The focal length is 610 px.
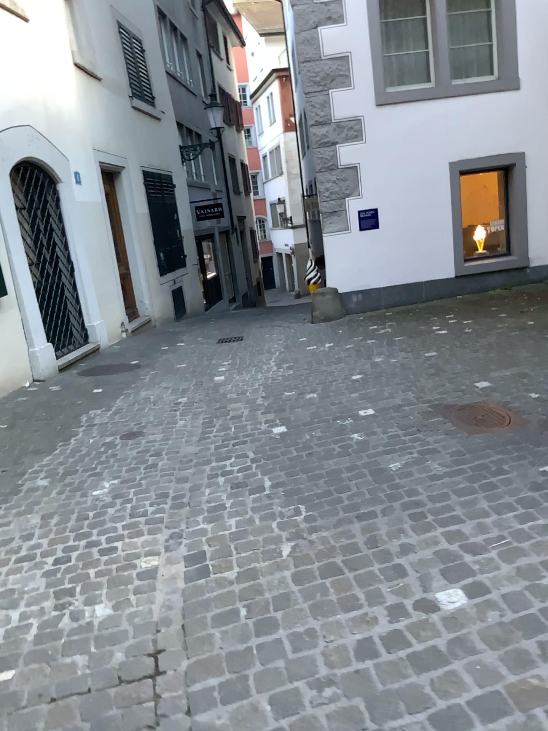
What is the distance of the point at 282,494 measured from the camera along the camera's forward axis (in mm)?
3039

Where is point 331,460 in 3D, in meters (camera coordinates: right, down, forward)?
(0.32, 0.56, 3.35)

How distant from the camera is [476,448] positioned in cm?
314

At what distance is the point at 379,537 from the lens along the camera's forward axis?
2471 mm

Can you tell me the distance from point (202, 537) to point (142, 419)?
2.11 meters

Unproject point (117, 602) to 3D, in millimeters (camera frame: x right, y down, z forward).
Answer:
(-593, 932, 2320)

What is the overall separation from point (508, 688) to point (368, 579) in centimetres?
66

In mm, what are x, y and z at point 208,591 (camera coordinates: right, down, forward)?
(-244, 887, 2314)

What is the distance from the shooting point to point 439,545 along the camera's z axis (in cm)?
232

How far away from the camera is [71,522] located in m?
3.05

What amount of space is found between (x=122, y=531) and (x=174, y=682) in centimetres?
111

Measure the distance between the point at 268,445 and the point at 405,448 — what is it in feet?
2.84

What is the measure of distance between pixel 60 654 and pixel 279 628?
75cm

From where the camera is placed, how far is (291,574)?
7.64 feet

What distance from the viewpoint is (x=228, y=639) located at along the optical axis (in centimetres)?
202

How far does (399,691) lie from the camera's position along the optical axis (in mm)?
1664

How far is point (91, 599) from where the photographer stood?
2355 mm

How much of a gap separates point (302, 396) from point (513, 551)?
259cm
